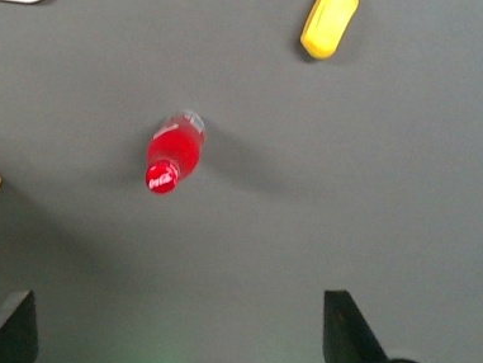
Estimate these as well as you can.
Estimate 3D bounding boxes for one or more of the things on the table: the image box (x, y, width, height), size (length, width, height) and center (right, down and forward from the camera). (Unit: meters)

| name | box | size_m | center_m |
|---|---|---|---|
| red soda bottle | [146, 112, 58, 82] | [0.046, 0.042, 0.181] | [-0.063, -0.040, 0.488] |

